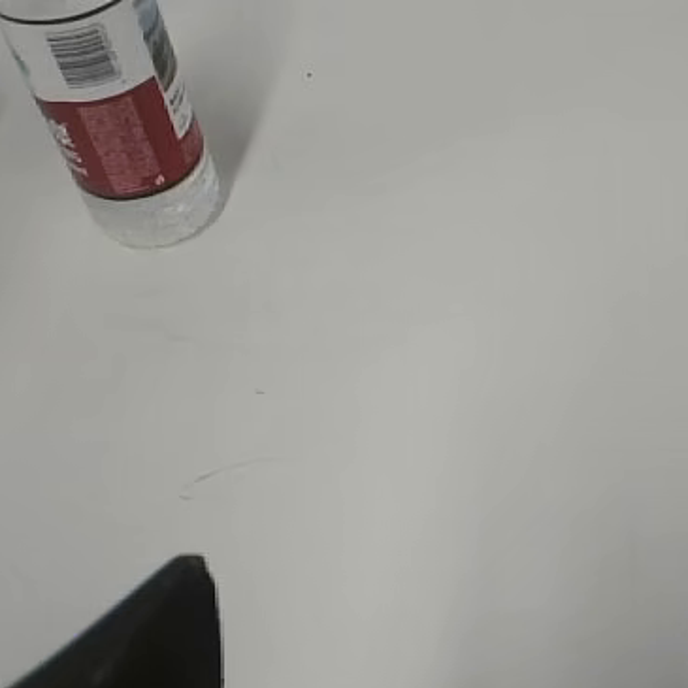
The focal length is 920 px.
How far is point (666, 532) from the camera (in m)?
0.354
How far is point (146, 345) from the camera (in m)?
0.414
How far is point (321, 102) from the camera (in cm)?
51.0
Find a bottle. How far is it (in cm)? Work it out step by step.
Position in the image: (117, 123)
Edges: (53, 136), (177, 78)
Apparent size = sqrt((177 - 53)^2 + (136 - 78)^2) = 137 px
Physical size: about 5.7 cm
Depth = focal length * physical size / apparent size = 920 * 5.7 / 137 = 38.3 cm
